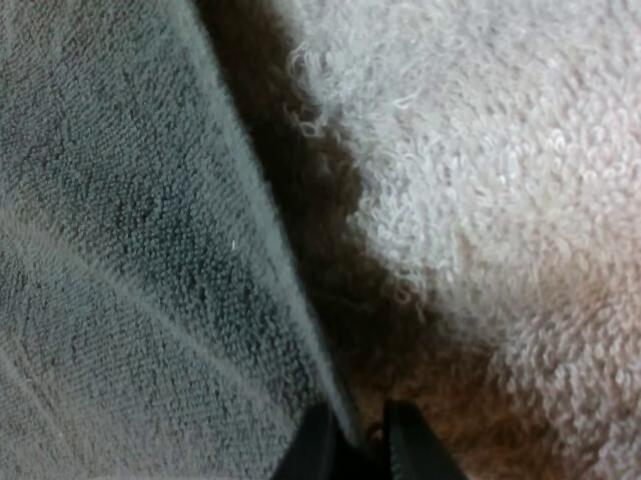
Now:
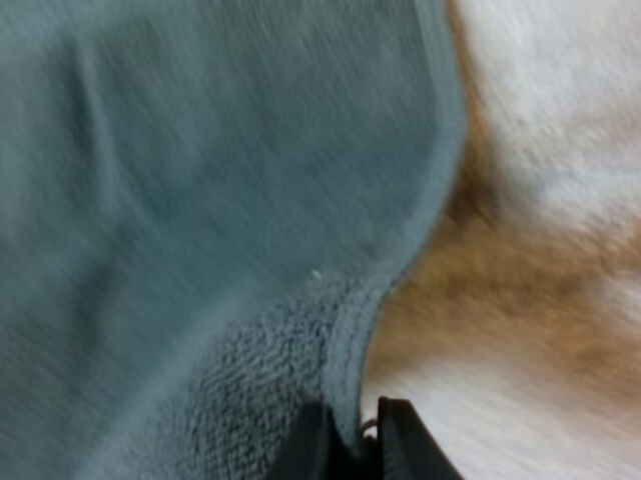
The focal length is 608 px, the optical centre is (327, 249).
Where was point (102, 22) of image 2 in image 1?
out of view
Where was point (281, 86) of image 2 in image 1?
out of view
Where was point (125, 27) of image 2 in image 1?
out of view
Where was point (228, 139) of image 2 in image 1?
out of view
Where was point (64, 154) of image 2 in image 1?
out of view
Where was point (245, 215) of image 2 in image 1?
out of view
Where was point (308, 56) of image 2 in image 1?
out of view
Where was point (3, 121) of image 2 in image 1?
out of view
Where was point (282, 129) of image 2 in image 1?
out of view
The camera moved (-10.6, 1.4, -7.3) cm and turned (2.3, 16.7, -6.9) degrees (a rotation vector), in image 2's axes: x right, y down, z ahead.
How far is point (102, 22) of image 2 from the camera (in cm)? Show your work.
Match in image 1: out of view, so can't triangulate
Depth by eye ≈ 17.2 cm
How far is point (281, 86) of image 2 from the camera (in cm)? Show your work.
Match in image 1: out of view, so can't triangulate
Depth by eye ≈ 16.1 cm
